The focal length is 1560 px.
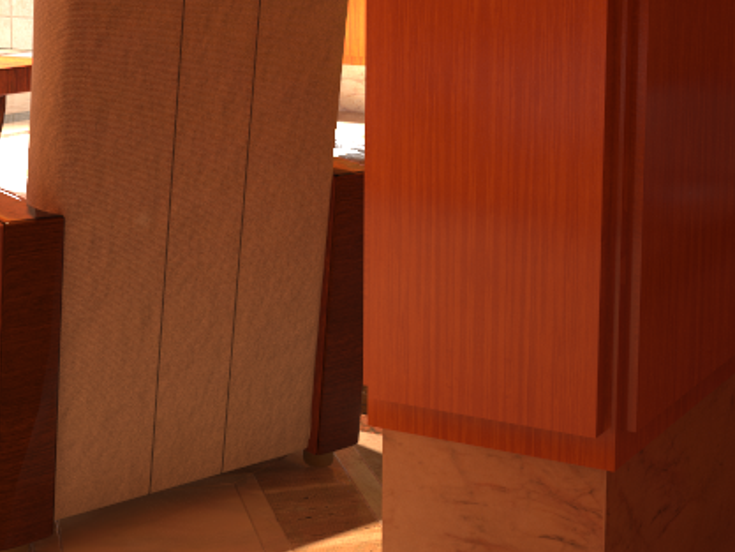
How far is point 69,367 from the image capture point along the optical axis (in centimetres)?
252

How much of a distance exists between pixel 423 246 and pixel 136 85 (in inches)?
24.0

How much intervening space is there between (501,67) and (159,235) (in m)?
0.79

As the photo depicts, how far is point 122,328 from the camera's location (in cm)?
256

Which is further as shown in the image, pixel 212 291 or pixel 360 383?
pixel 360 383

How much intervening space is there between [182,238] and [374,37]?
2.16ft

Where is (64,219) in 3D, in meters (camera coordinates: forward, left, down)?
(2.42, 0.46, -0.09)

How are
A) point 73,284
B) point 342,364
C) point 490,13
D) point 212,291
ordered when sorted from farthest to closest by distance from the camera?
point 342,364 > point 212,291 > point 73,284 > point 490,13

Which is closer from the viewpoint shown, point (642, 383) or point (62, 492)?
point (642, 383)

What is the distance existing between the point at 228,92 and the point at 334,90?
22cm

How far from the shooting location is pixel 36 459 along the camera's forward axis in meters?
2.52

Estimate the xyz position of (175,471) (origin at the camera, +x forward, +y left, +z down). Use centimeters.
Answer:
(273, 32, 33)

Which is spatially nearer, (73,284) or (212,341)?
(73,284)

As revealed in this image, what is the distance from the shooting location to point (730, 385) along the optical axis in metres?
2.49

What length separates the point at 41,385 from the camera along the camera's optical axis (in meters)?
2.48

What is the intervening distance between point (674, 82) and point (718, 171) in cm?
25

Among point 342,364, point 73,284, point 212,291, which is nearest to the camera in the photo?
point 73,284

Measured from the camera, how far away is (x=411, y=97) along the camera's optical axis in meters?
2.05

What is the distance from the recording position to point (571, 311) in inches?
78.2

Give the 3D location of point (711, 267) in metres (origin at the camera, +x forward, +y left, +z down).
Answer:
(2.22, -0.49, -0.01)

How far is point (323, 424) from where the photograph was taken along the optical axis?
114 inches

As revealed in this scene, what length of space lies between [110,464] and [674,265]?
1044 mm

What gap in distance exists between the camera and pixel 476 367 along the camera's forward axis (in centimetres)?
208
